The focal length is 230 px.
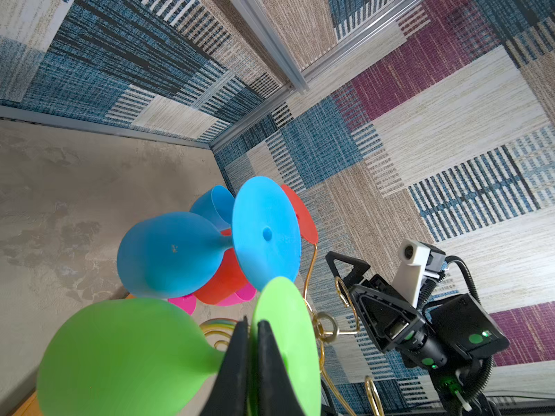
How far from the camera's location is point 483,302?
67.4 cm

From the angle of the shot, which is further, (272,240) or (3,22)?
(3,22)

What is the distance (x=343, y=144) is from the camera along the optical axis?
738mm

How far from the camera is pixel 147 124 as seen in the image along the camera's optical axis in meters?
0.58

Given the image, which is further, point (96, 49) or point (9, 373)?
point (96, 49)

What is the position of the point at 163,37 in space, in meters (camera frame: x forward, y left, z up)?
(0.394, 0.206, 0.288)

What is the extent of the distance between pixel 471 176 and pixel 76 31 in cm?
86.7

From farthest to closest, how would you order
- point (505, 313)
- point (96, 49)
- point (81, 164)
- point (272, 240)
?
point (505, 313) → point (81, 164) → point (96, 49) → point (272, 240)

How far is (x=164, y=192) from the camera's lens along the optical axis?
54.9 centimetres

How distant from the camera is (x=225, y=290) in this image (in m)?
0.30

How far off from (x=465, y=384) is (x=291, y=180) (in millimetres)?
591

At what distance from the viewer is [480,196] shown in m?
0.64

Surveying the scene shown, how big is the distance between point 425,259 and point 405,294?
5.5cm

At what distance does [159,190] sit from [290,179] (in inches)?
16.90

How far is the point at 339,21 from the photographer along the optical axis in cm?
59.2

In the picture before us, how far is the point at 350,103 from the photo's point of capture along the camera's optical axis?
718mm

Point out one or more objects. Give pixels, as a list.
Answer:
- green bowl (120,357)

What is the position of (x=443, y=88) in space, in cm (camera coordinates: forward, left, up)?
(63.9, -42.0, 28.8)
